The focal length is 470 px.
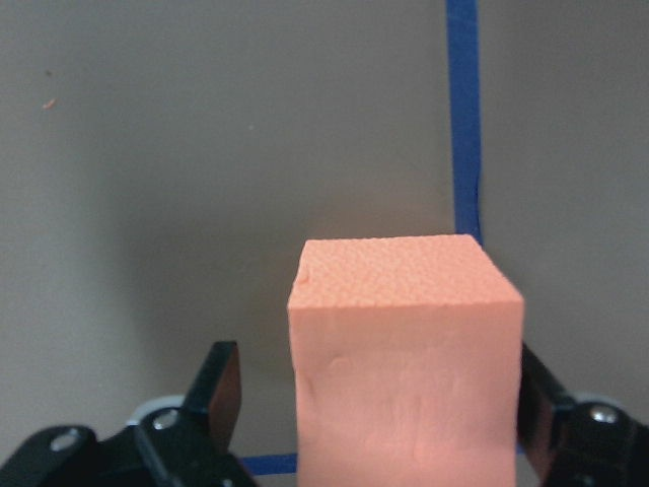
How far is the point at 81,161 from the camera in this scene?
165mm

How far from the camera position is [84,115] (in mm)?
162

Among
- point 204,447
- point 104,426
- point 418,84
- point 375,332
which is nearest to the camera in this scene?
point 204,447

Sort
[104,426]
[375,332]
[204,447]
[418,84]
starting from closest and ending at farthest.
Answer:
[204,447]
[375,332]
[418,84]
[104,426]

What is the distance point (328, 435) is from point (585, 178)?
0.123 m

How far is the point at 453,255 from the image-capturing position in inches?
5.84

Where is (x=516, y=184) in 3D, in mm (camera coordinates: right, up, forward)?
(66, 21, 165)

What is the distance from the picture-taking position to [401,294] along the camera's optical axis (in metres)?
0.122

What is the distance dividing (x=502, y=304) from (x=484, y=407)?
28 mm

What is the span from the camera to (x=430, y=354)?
4.70 inches

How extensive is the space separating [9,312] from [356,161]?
0.143 m

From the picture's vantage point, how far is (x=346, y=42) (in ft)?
0.512

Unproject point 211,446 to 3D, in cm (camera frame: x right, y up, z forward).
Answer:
(-2.3, -4.0, 9.3)

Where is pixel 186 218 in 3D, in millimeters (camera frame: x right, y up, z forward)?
(-51, 10, 170)

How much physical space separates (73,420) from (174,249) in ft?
0.277

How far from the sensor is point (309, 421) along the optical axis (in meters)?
0.124

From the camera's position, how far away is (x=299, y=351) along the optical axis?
0.120m

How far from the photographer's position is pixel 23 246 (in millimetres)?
172

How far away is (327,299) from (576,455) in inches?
2.49

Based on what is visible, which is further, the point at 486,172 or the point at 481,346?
the point at 486,172

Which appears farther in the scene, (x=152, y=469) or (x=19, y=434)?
(x=19, y=434)

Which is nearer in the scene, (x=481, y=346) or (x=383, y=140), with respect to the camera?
(x=481, y=346)

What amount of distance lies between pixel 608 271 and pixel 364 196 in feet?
0.307
